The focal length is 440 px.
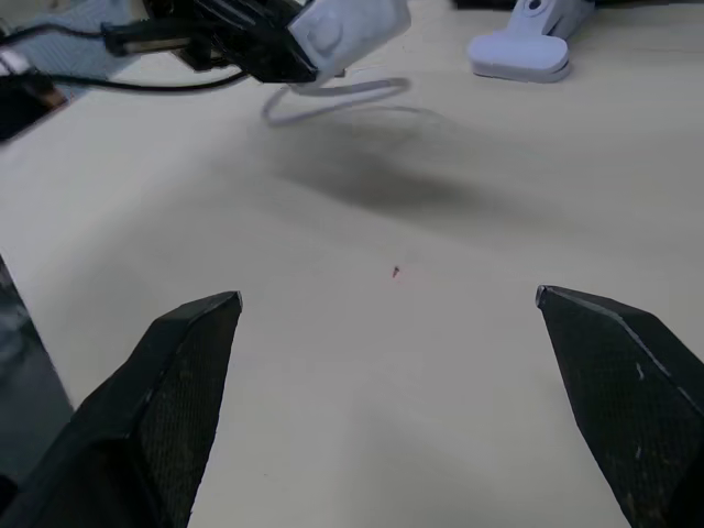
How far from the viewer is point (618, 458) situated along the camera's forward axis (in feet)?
0.23

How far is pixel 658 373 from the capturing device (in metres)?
0.06

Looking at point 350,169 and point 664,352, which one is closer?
point 664,352

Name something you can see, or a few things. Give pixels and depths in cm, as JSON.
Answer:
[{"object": "held switch", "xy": [345, 28], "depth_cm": 17.9}]

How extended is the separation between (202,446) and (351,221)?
196mm

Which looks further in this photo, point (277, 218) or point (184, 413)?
point (277, 218)

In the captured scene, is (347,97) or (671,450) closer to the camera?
(671,450)

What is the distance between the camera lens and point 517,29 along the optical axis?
0.994ft

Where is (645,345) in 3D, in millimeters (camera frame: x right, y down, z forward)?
(47, 13, 67)

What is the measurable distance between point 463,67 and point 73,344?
34.0cm

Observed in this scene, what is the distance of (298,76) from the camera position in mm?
195

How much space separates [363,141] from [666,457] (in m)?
0.28

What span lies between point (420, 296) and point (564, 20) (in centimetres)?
24.4

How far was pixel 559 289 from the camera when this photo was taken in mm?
98

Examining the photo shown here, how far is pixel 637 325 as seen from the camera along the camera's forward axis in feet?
0.23

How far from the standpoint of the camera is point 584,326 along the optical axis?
0.08 m

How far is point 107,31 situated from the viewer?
20.3cm

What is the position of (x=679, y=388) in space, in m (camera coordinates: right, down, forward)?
(0.046, 0.017, 0.060)
